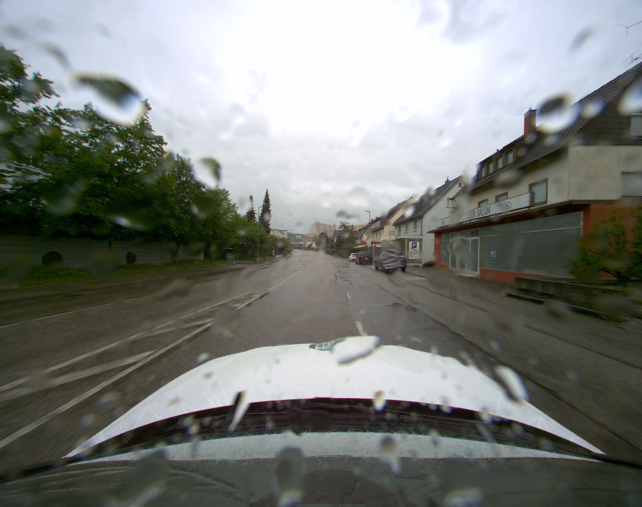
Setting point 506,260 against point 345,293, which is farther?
point 506,260

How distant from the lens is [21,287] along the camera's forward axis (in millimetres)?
9357

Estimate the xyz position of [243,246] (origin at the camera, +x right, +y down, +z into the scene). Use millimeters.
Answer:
(-11884, -734, 34899)

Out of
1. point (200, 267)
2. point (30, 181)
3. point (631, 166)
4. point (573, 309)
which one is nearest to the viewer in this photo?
point (573, 309)

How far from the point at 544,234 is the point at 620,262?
4612 millimetres

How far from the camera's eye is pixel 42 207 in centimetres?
1079

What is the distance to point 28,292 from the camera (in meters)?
8.74

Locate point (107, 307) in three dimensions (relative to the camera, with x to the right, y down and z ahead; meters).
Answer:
(-6.22, 1.56, 6.86)

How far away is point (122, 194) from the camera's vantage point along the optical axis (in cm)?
1447

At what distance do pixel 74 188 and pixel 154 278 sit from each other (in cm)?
606

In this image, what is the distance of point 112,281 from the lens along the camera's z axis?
40.0 ft

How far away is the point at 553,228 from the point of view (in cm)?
956

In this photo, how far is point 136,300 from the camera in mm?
7793

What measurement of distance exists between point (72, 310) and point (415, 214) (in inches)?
1207

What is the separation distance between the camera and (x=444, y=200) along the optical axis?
28.5 m

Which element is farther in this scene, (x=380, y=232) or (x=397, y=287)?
(x=380, y=232)

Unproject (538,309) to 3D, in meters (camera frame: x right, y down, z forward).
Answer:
(5.62, 1.49, 6.34)

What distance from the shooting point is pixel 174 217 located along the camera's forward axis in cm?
1763

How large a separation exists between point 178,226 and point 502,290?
63.8 ft

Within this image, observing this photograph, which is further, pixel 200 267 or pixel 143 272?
pixel 200 267

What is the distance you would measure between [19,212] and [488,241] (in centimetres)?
2450

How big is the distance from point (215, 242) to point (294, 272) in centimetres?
1332

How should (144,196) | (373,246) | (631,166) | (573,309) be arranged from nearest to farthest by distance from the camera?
1. (573,309)
2. (631,166)
3. (144,196)
4. (373,246)
